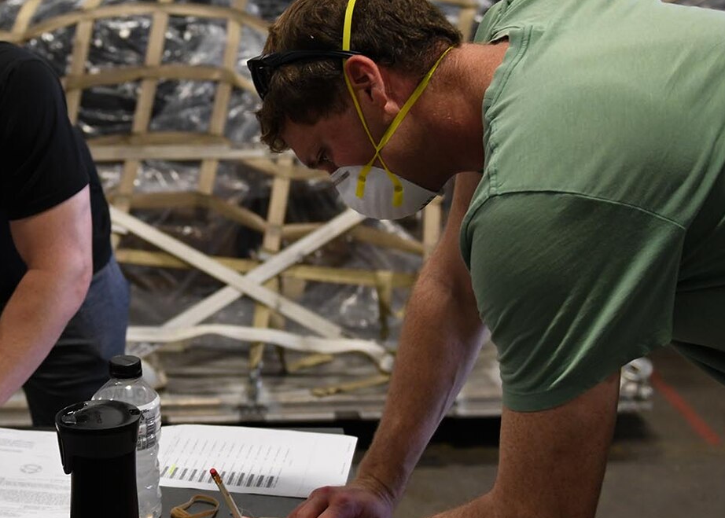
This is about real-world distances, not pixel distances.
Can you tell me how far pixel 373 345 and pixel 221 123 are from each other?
873 millimetres

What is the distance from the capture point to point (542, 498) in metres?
1.14

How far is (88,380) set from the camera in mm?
2121

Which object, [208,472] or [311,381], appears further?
[311,381]

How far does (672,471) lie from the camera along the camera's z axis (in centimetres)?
345

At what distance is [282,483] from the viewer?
155 centimetres

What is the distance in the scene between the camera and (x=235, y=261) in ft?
11.3

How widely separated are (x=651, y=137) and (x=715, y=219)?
0.11 metres

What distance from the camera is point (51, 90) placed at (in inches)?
72.0

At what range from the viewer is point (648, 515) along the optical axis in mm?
3174

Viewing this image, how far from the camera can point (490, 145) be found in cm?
112

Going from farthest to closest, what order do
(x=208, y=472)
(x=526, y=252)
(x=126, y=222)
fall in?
(x=126, y=222) → (x=208, y=472) → (x=526, y=252)

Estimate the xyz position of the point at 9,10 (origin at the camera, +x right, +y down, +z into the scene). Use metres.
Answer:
(-1.25, -0.88, 3.75)

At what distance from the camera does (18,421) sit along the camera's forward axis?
313 cm

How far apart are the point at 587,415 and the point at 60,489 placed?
762 millimetres

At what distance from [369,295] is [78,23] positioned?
134 centimetres

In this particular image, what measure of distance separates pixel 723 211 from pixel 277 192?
8.06 ft

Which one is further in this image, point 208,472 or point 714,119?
point 208,472

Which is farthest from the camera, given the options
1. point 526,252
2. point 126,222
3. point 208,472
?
point 126,222

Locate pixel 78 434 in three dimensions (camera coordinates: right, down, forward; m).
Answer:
(-0.30, 0.19, 1.14)

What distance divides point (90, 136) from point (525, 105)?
2651 millimetres

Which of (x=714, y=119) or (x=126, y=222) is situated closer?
(x=714, y=119)

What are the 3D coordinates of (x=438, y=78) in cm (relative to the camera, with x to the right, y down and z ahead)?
(9, -21, 130)
